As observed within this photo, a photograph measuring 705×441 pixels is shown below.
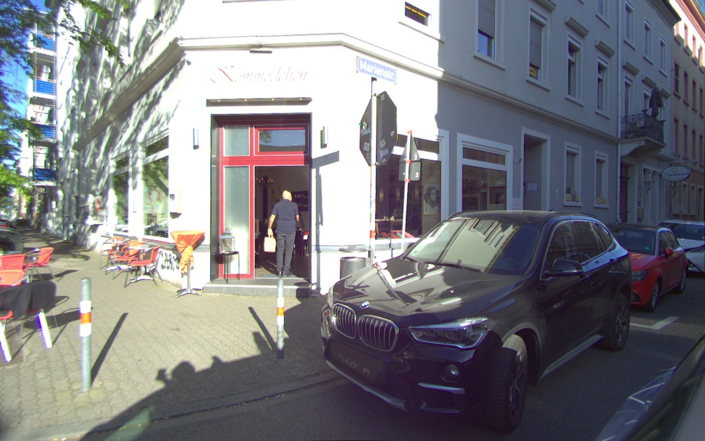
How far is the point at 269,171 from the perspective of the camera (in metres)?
15.3

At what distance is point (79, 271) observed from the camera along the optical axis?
355 inches

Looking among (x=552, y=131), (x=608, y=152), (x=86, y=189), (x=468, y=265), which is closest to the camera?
(x=468, y=265)

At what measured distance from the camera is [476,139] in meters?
9.21

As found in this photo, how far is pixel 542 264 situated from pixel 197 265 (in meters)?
5.80

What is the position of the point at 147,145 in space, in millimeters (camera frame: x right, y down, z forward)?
(-5158, -1747, 9363)

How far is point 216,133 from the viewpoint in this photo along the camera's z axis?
7.07 m

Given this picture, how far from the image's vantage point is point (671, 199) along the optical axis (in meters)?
19.8

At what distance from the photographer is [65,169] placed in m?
21.0

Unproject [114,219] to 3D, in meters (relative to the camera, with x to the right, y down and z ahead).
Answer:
(-8.45, 0.09, 13.22)

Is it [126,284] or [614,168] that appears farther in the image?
[614,168]

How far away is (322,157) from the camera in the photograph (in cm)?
675

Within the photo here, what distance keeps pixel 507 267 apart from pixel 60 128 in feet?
92.3

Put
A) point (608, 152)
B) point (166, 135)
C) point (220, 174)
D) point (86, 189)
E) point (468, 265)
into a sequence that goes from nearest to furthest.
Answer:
point (468, 265) < point (220, 174) < point (166, 135) < point (608, 152) < point (86, 189)

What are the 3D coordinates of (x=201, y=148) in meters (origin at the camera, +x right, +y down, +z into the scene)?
(-2.80, -1.24, 6.94)

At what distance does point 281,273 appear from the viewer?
7442 millimetres

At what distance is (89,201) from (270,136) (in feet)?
26.9

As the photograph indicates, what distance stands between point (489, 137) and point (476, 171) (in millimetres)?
2499

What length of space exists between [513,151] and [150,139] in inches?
375

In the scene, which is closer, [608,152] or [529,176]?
[529,176]

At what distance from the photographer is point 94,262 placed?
34.7 ft

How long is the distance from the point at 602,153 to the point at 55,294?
17354 mm

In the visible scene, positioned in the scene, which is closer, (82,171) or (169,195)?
(169,195)
